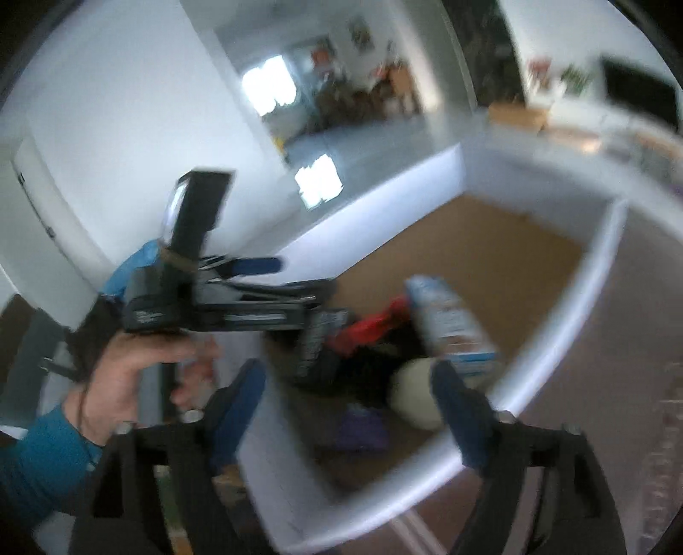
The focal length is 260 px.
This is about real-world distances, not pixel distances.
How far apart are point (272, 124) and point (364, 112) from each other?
154.6 cm

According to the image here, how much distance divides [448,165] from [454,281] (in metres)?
0.229

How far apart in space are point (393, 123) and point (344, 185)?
187.6cm

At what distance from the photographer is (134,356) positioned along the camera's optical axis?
121mm

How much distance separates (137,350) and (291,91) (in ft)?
16.091

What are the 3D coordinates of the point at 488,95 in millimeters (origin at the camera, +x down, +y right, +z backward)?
(-2420, 1743, -2198)

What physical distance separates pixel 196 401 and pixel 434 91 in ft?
14.547

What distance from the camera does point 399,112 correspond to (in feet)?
10.933

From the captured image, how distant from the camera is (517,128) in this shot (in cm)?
184.9

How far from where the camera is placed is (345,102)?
370.6 cm

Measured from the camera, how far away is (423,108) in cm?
321.6

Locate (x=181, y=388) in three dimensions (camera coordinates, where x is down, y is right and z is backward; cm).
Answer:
(7.5, -13.0, -16.9)

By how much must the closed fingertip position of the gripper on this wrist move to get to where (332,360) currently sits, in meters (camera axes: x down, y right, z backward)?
(0.033, -0.016, -0.138)

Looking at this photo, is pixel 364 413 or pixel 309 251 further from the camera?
pixel 309 251

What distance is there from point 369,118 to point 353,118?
331 mm

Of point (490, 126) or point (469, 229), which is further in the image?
point (490, 126)

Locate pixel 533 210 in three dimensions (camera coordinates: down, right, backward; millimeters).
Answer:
(-132, 302, -332)

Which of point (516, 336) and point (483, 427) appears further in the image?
point (516, 336)

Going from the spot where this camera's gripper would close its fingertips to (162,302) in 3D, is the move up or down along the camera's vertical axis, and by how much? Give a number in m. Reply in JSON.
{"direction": "up", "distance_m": 0.031}

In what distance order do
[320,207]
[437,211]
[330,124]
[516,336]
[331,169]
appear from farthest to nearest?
1. [330,124]
2. [331,169]
3. [320,207]
4. [437,211]
5. [516,336]

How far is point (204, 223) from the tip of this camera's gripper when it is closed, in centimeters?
11.1

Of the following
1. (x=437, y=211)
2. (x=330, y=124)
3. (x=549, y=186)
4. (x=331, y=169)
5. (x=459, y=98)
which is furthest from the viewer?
(x=330, y=124)

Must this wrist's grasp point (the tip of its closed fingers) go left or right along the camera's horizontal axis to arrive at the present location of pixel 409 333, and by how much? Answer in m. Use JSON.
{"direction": "right", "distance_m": 0.064}

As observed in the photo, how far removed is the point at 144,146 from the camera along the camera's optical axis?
39.66 inches

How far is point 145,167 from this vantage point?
107.1cm

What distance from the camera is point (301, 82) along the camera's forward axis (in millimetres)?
3446

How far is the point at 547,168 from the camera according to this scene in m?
0.261
